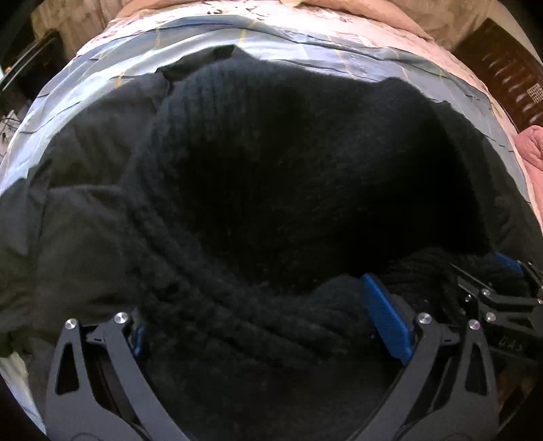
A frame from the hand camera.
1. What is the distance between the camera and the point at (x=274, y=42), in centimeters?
Roughly 22.9 cm
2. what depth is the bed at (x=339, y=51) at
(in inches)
Roughly 9.8 in
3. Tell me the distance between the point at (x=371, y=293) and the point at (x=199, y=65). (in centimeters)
Roughly 18.5 cm
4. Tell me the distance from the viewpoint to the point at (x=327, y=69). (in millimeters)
Roughly 214 mm
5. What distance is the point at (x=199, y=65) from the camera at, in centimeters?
Roughly 11.7 cm
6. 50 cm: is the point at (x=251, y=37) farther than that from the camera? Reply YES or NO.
NO
